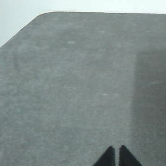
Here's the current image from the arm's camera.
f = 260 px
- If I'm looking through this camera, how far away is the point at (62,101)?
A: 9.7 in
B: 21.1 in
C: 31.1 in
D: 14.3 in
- D
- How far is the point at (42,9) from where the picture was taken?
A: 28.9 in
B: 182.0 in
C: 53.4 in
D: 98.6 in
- A
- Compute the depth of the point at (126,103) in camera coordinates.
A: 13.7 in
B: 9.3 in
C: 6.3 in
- A
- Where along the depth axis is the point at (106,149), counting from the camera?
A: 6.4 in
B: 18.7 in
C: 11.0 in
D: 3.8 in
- C
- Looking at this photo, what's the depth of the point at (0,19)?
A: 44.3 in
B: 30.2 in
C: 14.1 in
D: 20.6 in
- B
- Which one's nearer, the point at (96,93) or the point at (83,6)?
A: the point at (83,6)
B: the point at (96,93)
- B
